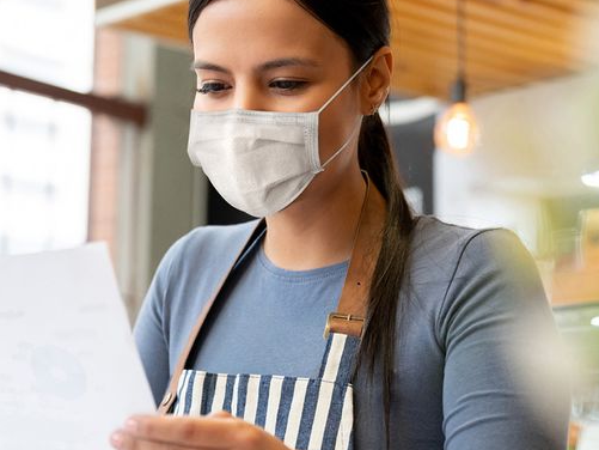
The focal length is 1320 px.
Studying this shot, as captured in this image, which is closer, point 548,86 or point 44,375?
point 44,375

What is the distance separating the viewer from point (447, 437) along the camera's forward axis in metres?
1.21

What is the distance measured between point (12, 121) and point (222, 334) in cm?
516

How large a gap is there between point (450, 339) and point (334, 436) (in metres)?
0.15

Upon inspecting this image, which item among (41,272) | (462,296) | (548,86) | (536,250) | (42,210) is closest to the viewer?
(41,272)

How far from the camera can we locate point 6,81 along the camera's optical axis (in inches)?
249

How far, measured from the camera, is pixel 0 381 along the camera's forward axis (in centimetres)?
96

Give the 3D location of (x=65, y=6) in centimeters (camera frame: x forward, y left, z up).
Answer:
(686, 122, 114)

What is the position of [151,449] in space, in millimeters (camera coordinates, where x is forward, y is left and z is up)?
(877, 99, -150)

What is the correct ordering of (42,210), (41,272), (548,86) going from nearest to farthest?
(41,272), (548,86), (42,210)

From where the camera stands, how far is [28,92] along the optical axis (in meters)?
6.42

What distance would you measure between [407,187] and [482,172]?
9.04ft

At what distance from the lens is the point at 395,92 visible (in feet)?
14.6

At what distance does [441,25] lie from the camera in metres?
3.87

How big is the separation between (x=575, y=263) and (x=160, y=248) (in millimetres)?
3357

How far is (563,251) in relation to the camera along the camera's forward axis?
3.35 metres

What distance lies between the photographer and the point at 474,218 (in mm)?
4071

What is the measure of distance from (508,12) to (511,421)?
2.72 meters

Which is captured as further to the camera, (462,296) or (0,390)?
(462,296)

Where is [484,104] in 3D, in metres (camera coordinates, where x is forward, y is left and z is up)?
(4.37, -0.60, 0.39)

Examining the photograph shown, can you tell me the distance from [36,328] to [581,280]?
248 cm

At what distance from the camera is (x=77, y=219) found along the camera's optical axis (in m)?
6.64
